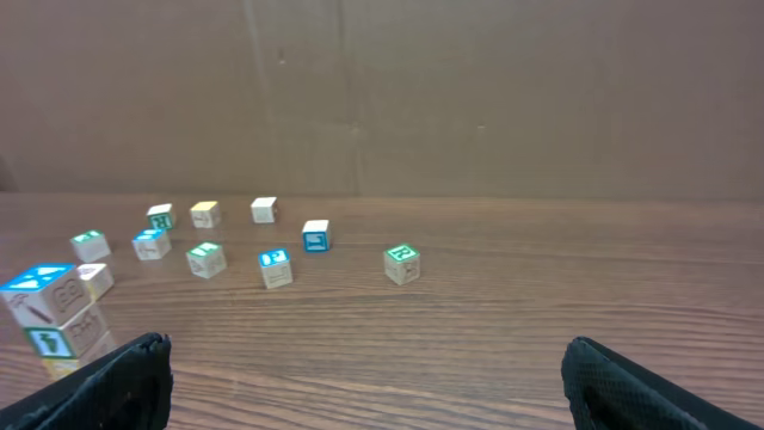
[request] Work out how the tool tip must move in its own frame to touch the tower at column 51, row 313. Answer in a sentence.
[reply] The TCP reaches the tower at column 51, row 313 after a tool-frame translation of 22.6 centimeters left, 10.2 centimeters down and 13.8 centimeters forward.
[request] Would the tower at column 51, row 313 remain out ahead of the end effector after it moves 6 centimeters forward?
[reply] Yes.
